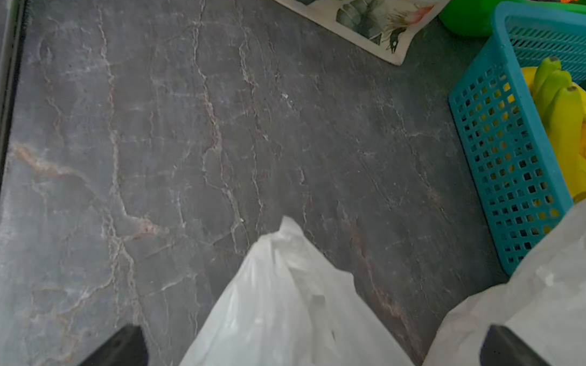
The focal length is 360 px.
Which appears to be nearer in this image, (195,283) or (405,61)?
(195,283)

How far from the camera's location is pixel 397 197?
33.9 cm

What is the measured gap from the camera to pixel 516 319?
0.533ft

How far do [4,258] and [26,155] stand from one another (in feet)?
0.198

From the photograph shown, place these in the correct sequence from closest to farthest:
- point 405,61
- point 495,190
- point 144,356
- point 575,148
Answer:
point 144,356
point 575,148
point 495,190
point 405,61

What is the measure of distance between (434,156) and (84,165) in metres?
0.312

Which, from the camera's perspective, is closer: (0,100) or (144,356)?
(144,356)

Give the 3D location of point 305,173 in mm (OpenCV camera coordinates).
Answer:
(12, -9, 312)

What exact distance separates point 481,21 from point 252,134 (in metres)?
0.297

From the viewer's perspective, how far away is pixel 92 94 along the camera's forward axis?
0.268m

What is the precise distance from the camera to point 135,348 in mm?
91

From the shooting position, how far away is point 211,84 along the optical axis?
30.2 centimetres

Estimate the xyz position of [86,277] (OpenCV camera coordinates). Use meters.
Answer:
(-0.128, 0.054, 0.241)

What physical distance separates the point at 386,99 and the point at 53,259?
30.4cm

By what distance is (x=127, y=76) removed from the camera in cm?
27.9

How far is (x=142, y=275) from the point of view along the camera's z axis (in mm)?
252

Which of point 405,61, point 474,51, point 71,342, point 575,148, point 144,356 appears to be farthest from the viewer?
point 474,51

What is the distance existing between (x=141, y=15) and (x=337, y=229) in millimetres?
233

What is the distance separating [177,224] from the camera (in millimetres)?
267

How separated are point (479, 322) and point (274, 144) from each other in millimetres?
191

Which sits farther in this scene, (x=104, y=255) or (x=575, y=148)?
(x=575, y=148)

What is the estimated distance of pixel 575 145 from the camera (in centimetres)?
30.2

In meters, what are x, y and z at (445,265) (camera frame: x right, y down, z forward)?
(0.142, 0.070, 0.339)
